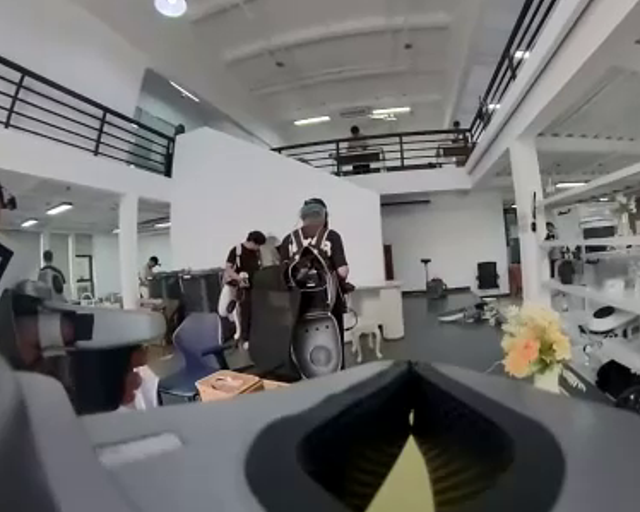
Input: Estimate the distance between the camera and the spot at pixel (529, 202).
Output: Its depth is about 6.9 ft.
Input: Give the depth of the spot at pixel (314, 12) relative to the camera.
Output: Estimated at 14.5 ft.
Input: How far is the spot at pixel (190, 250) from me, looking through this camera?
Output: That's 15.3 ft.
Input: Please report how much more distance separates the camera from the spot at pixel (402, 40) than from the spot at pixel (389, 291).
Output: Estimated 4.7 ft.
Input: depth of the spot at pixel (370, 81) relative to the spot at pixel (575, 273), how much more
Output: The spot at pixel (370, 81) is farther by 16.0 ft.
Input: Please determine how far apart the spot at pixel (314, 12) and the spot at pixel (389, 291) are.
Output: 19.4 ft
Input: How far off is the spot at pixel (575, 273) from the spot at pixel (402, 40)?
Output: approx 20.4 ft
